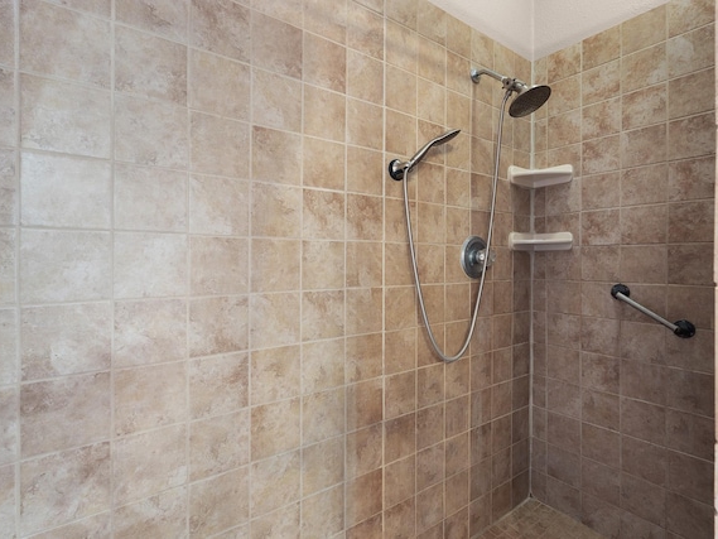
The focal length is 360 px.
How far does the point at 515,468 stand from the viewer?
1.62 meters

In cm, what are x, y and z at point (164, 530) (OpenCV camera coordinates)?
(-43, 57, 81)

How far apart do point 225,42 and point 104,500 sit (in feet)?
3.40

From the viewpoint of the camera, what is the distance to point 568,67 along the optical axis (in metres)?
1.54

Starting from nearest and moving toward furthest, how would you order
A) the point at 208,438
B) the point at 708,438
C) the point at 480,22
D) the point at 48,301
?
1. the point at 48,301
2. the point at 208,438
3. the point at 708,438
4. the point at 480,22

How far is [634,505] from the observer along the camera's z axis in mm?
1370

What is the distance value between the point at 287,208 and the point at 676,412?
1509 millimetres

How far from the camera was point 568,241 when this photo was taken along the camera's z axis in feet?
4.97

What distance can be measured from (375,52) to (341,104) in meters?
0.23

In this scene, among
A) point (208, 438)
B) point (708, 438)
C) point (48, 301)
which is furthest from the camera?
point (708, 438)

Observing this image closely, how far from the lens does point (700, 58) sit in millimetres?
1197

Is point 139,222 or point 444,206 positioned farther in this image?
point 444,206

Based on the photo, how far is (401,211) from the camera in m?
1.20

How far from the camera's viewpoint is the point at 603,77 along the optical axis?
4.69 ft

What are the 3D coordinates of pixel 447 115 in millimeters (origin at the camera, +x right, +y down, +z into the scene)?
(327, -567, 1327)

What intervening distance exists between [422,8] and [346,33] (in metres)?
0.37

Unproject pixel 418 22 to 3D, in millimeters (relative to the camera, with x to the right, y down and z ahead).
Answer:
(204, -845, 1233)

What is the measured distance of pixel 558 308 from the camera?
62.7 inches

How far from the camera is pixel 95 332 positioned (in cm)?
74

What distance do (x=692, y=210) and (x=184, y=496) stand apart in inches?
68.6

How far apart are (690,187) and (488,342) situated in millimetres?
883

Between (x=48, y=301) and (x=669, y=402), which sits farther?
(x=669, y=402)

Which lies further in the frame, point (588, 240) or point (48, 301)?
point (588, 240)
